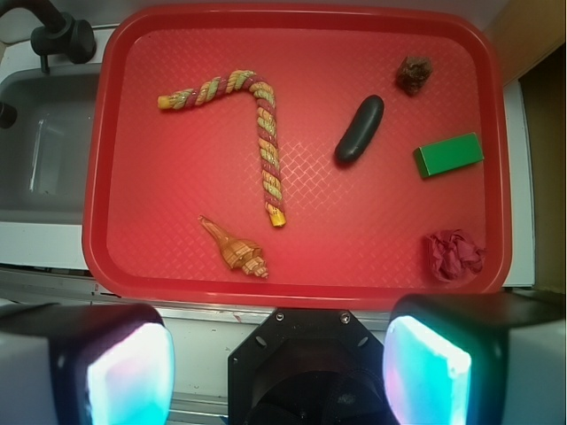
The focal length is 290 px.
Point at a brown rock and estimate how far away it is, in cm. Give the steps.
Position in the image: (415, 73)
Edges: (402, 89), (424, 56)
Apparent size = sqrt((424 - 402)^2 + (89 - 56)^2) = 40 px
Actual size ≈ 3.7 cm
Depth = focal length * actual size / apparent size = 290 * 3.7 / 40 = 26.8 cm
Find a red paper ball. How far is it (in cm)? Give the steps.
Position in the image: (454, 254)
Edges: (453, 230), (458, 278)
Apparent size = sqrt((458 - 453)^2 + (278 - 230)^2) = 48 px
Actual size ≈ 4.4 cm
Depth = focal length * actual size / apparent size = 290 * 4.4 / 48 = 26.6 cm
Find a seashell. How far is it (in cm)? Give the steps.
Position in the image: (236, 251)
Edges: (225, 262), (238, 238)
Apparent size = sqrt((238 - 225)^2 + (262 - 238)^2) = 27 px
Actual size ≈ 2.6 cm
Depth = focal length * actual size / apparent size = 290 * 2.6 / 27 = 27.9 cm
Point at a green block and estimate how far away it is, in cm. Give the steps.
Position in the image: (449, 154)
Edges: (445, 140), (453, 169)
Apparent size = sqrt((453 - 445)^2 + (169 - 140)^2) = 30 px
Actual size ≈ 3.0 cm
Depth = focal length * actual size / apparent size = 290 * 3.0 / 30 = 29.0 cm
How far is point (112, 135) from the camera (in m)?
0.307
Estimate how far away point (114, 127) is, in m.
0.309
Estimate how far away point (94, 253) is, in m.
0.285
